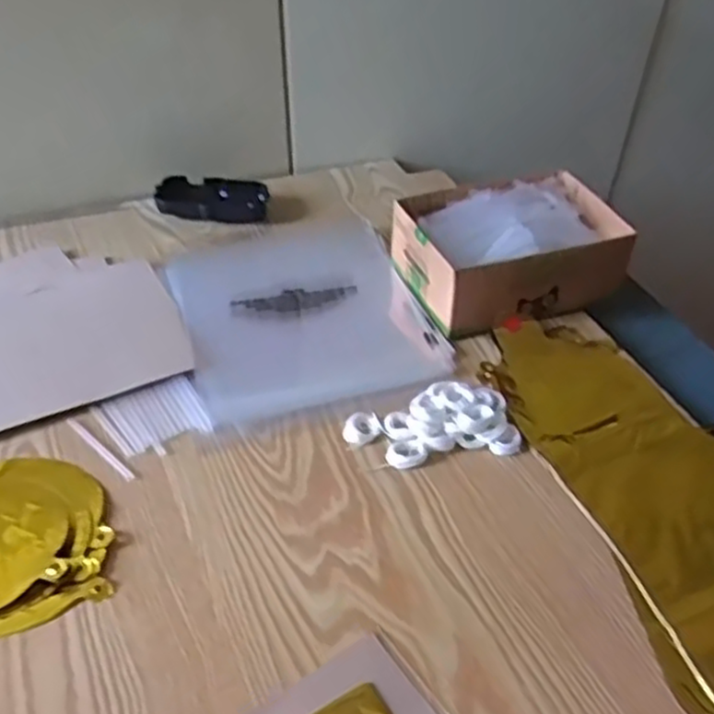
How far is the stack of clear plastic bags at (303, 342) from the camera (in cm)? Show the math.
Endpoints: (203, 404), (451, 344)
True span ~ 22.6 cm
Apparent span = sqrt((451 - 203)**2 + (404 - 344)**2) = 255 px
Focal length ~ 740 px
Depth = focal length * true span / apparent span = 740 * 22.6 / 255 = 65.6 cm
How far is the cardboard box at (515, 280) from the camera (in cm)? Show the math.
Endpoints: (400, 274), (632, 227)
True span ~ 21.3 cm
Apparent span = sqrt((632 - 400)**2 + (274 - 227)**2) = 237 px
Depth = focal length * true span / apparent span = 740 * 21.3 / 237 = 66.5 cm
